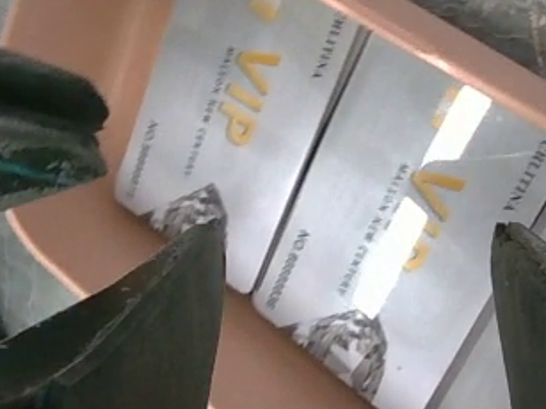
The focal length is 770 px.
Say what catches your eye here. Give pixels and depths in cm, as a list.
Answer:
- credit cards [361, 203]: 18.8 cm

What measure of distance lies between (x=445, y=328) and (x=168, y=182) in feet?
0.29

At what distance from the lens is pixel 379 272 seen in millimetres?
188

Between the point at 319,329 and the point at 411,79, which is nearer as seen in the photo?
the point at 411,79

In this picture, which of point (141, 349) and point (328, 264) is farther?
point (328, 264)

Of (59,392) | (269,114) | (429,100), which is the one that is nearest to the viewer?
(59,392)

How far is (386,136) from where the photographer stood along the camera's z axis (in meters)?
0.18

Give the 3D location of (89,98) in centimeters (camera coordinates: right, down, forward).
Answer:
(-3.6, -2.2, 16.0)

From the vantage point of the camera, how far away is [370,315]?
0.629ft

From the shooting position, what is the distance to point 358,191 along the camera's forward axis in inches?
7.39

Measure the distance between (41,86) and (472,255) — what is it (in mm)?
99

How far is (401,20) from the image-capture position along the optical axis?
0.490 feet

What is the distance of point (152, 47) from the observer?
0.705 feet

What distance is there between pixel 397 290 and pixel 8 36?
0.385 feet

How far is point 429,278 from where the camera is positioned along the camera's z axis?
181mm

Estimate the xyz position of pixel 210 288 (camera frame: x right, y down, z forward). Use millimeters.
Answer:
(-10, 14, 136)

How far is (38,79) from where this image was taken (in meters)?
0.15

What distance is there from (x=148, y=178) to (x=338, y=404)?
0.269 ft
